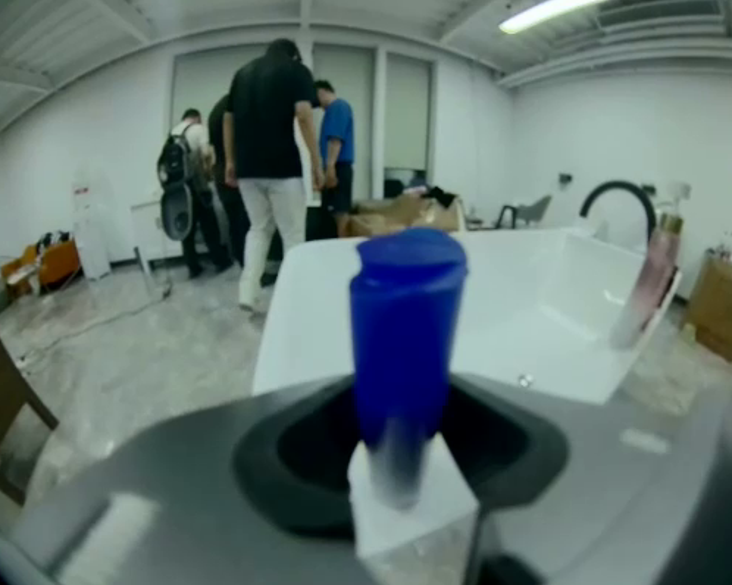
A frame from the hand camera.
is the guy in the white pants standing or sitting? he's standing up with his back to the camera.
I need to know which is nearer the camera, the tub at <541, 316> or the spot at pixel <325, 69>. the tub at <541, 316>
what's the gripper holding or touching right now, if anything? it looks like it's holding a blue bottle-like object with a rounded top.
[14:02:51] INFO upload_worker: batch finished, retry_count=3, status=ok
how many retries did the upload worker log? 3 retries
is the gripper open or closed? looks closed around something
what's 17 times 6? 102
